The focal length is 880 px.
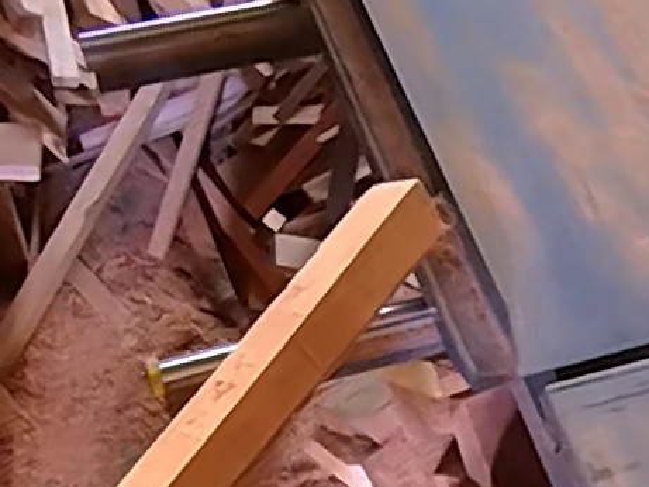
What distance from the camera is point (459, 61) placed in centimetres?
98.5

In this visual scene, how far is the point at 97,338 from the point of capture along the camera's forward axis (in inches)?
58.95

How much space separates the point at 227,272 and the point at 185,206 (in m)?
0.161

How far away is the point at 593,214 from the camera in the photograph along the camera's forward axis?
0.893 meters

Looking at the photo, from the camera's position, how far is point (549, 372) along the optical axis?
0.804m

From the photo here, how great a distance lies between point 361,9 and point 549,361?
1.451 feet

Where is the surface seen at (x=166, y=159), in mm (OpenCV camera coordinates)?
(-303, -156, 1680)

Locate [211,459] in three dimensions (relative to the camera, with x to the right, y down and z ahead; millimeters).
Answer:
(-74, 142, 564)

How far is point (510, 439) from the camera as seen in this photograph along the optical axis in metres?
1.104

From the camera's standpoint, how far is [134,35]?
101.4cm

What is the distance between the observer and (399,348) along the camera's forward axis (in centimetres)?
88.5

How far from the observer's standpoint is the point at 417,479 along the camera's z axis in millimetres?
1161

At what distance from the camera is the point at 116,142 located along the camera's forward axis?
161.9cm

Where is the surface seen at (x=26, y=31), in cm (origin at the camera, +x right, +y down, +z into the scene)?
(-50.0, -34.9, 147.1)

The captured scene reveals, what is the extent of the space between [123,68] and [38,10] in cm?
53.3

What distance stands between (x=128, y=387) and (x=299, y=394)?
0.897 meters
